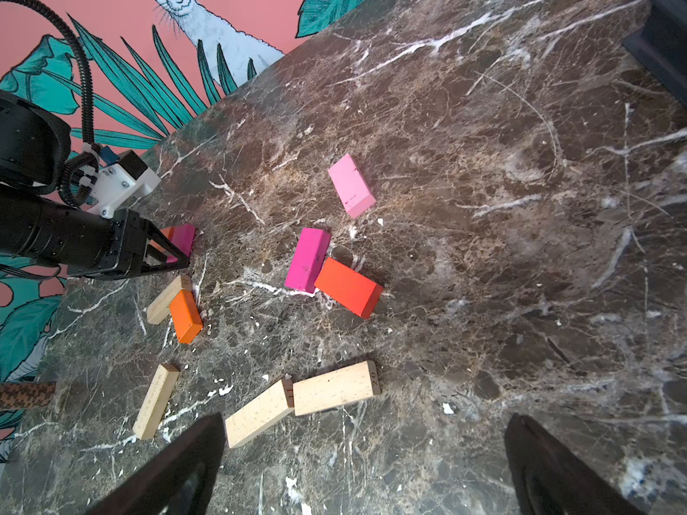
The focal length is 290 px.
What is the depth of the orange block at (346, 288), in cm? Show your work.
Real size ≈ 2.9 cm
Edges: (339, 302), (356, 272)
Size in pixels = √((356 − 339)² + (302 − 272)²) = 34 px
Depth = focal length × real size / size in pixels = 290 × 2.9 / 34 = 24.7 cm
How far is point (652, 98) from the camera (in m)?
0.198
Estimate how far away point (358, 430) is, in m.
0.228
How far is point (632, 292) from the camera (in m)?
0.174
